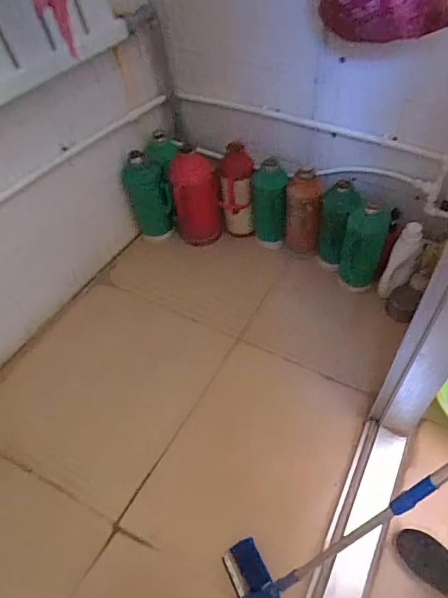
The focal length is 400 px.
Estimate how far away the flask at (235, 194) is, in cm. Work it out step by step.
Opposite edges: (236, 140), (235, 236)
Actual size ≈ 35.0 cm
Apparent size = √((236 - 235)² + (236 - 140)²) = 96 px
Depth = focal length × actual size / apparent size = 400 × 35.0 / 96 = 145.8 cm
